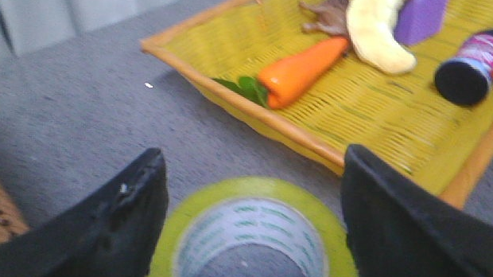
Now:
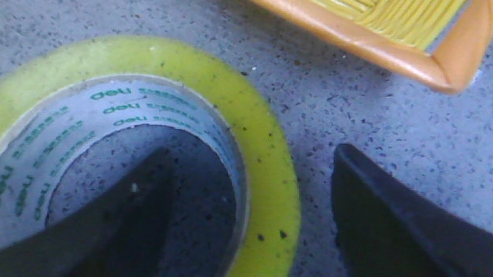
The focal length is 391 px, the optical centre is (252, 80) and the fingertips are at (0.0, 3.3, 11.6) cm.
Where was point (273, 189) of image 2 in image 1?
[342, 267]
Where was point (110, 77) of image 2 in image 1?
[248, 197]
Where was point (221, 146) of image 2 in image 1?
[306, 249]
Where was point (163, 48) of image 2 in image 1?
[277, 184]
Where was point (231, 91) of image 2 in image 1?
[316, 211]
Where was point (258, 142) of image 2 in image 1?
[332, 240]
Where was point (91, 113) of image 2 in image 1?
[229, 223]
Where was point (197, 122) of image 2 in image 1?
[292, 236]
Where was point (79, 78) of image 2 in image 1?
[232, 195]
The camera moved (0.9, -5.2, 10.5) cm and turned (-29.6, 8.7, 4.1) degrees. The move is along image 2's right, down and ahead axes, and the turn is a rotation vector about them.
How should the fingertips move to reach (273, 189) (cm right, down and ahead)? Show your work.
Match in image 1: (342, 267)
Lens distortion: small
With the camera's turn undone = (342, 267) rotated by (29.6, -8.7, -4.1) degrees = (279, 47)
Shift in y = 47 - 189 = -142 px
Pixels from centre = 47 - 80 = -33 px
Depth = (focal length · move down - pixels from centre · move ahead) / shift = (391 · (-5.2) - (-33) · 10.5) / (-142) = (-2033.2 - (-346.5)) / (-142) = -1686.7 / (-142) = 11.9 cm
Right of the camera = (x - centre x) · depth / focal length = (273 - 252) · 11.9 / 391 = 0.6 cm
Down from the camera = (y - centre y) · depth / focal length = (189 - 80) · 11.9 / 391 = 3.3 cm
From the fingertips = (right, down, depth) - fingertips = (0.6, 3.3, 11.9) - (0.0, 3.3, 11.6) = (0.6, 0.0, 0.3) cm
If I closed now, would that point be between the fingertips? yes
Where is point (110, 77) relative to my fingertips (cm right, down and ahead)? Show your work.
Match in image 1: (248, 197)
Lens distortion: small
With the camera's turn undone = (248, 197) rotated by (29.6, -8.7, -4.1) degrees = (188, -8)
Shift in y = -8 - 77 = -85 px
Pixels from centre = -8 - 80 = -88 px
Depth = (focal length · move down - pixels from centre · move ahead) / shift = (391 · (-5.2) - (-88) · 10.5) / (-85) = (-2033.2 - (-924)) / (-85) = -1109.2 / (-85) = 13.0 cm
Right of the camera = (x - centre x) · depth / focal length = (110 - 252) · 13.0 / 391 = -4.7 cm
Down from the camera = (y - centre y) · depth / focal length = (77 - 80) · 13.0 / 391 = -0.1 cm
From the fingertips = (right, down, depth) - fingertips = (-4.7, -0.1, 13.0) - (0.0, 3.3, 11.6) = (-4.7, -3.4, 1.4) cm
If I closed now, would that point be between the fingertips? no
